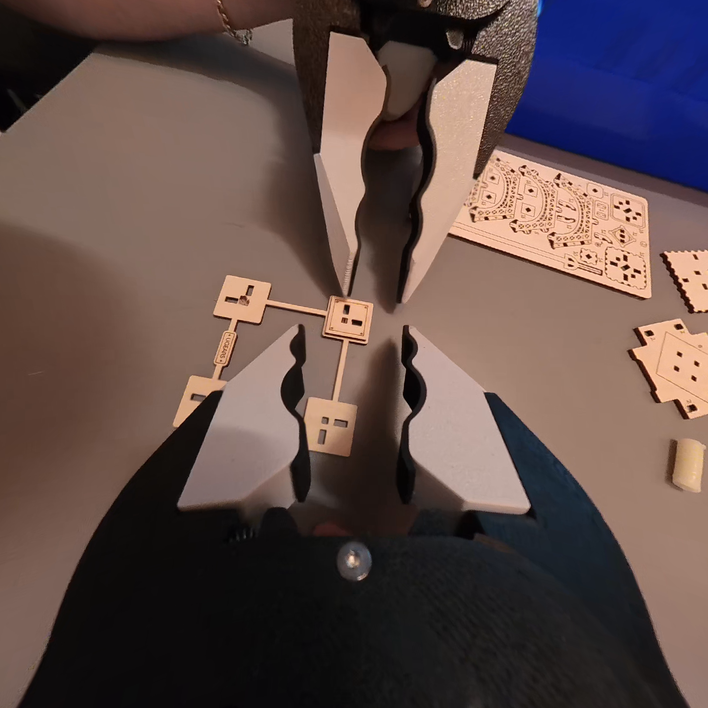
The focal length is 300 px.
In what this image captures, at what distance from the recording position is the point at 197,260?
170mm

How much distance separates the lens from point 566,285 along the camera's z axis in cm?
19.3

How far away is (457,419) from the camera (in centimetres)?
8.2

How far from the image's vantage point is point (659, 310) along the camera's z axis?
194mm

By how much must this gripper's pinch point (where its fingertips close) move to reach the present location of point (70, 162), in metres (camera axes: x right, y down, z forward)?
(-0.174, -0.103, 0.030)

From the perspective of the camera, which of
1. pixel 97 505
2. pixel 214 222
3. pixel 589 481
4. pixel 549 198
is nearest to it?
pixel 97 505

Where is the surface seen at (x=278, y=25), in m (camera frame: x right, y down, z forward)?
(-0.063, -0.274, 0.248)

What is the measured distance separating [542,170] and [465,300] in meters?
0.13

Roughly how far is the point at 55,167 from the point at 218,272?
12.4 cm

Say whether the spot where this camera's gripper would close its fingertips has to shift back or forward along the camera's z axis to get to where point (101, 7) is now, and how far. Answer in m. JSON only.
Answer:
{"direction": "forward", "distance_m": 0.043}

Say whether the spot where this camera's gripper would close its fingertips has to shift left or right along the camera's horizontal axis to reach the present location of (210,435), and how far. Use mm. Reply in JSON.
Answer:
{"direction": "left", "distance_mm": 37}

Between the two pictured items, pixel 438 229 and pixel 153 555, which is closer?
pixel 153 555

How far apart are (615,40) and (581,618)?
27.8 cm

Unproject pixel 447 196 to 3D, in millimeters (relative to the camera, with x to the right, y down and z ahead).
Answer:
(43, -73, 137)

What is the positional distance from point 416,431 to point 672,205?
0.30 meters

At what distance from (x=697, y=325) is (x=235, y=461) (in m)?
0.28

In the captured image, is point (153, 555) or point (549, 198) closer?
point (153, 555)

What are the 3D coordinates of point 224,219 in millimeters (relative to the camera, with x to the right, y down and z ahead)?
(-79, -82, 182)

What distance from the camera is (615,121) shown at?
0.21 m

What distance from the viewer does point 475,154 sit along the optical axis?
0.13m

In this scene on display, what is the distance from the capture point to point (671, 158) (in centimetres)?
22.0

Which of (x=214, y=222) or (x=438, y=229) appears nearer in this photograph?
(x=438, y=229)

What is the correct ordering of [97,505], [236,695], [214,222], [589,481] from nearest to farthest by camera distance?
[236,695], [97,505], [589,481], [214,222]

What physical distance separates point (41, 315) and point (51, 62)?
0.843 ft

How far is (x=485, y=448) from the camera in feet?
0.24

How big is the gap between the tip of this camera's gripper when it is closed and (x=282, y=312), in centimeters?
4.3

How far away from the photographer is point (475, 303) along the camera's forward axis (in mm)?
181
